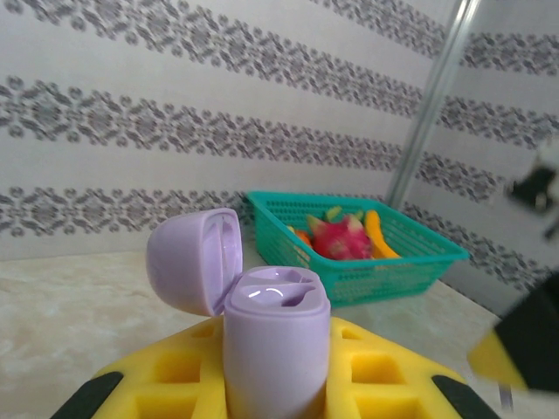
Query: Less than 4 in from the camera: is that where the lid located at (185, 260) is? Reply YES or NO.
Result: YES
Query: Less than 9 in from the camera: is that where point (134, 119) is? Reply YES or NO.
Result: NO
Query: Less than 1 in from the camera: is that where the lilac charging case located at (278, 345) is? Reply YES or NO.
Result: NO
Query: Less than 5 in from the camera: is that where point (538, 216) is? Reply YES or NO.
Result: NO
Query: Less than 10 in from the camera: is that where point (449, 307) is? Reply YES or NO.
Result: NO
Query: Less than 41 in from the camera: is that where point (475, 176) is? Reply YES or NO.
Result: YES
